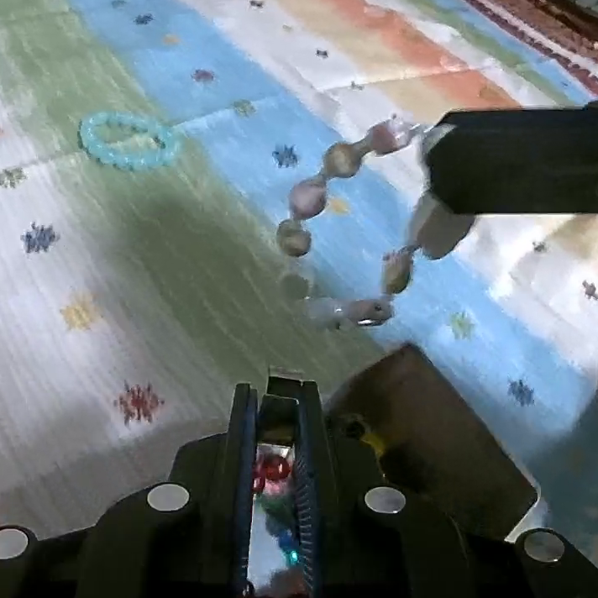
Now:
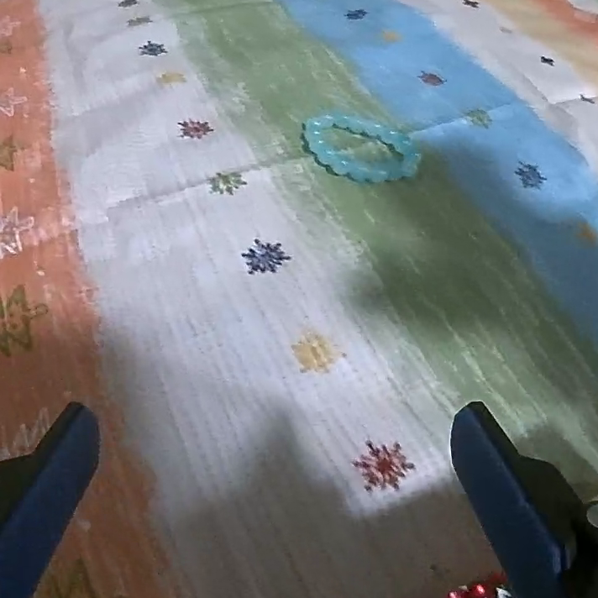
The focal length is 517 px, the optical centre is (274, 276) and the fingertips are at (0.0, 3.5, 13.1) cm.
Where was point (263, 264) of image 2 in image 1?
[38, 245]
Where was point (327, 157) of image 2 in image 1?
[97, 150]
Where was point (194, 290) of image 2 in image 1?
out of view
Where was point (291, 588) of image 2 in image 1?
[68, 505]
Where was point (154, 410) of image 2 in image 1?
out of view
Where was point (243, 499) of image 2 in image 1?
[25, 437]
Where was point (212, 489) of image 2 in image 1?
[0, 431]
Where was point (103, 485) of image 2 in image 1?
out of view
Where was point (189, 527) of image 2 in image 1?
out of view
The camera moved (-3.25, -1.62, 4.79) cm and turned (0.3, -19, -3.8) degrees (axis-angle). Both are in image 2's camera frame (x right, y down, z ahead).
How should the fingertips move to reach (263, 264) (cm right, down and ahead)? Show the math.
In image 1: (38, 245)
Lens distortion: too large to triangulate
Depth by eye ≈ 25.7 cm
Right of the camera = (x - centre x) × depth / focal length = (263 - 274) × 25.7 / 517 = -0.5 cm
Down from the camera = (y - centre y) × depth / focal length = (264 - 276) × 25.7 / 517 = -0.6 cm
Offset = (right, down, depth) - fingertips = (-0.5, -0.6, 25.7) - (0.0, 3.5, 13.1) = (-0.5, -4.1, 12.6) cm
Between the fingers? no
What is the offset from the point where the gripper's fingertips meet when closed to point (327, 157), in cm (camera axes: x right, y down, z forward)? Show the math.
In image 1: (97, 150)
Lens distortion: too large to triangulate
Depth by eye ≈ 30.8 cm
Right of the camera = (x - centre x) × depth / focal length = (327 - 274) × 30.8 / 517 = 3.2 cm
Down from the camera = (y - centre y) × depth / focal length = (157 - 276) × 30.8 / 517 = -7.1 cm
Offset = (right, down, depth) - fingertips = (3.2, -7.1, 30.8) - (0.0, 3.5, 13.1) = (3.2, -10.6, 17.7) cm
Between the fingers? no
